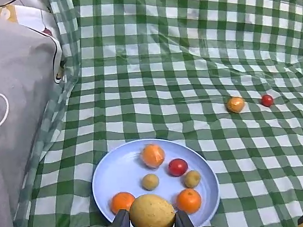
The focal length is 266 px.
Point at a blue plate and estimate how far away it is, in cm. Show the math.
Pixel: (118, 174)
Endpoints: (93, 177), (218, 185)
Size in pixels = √((218 − 93)² + (185 − 177)²) = 125 px
True size ≈ 19.7 cm
Depth = focal length × true size ÷ size in pixels = 266 × 19.7 ÷ 125 = 41.9 cm
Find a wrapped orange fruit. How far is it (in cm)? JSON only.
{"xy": [235, 103], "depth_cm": 57.3}
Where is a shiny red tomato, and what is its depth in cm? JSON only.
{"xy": [177, 166], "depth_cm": 43.4}
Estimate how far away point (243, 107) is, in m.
0.581
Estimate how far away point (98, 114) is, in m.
0.540
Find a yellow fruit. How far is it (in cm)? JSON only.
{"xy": [152, 214], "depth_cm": 14.0}
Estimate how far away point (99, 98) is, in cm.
58.1
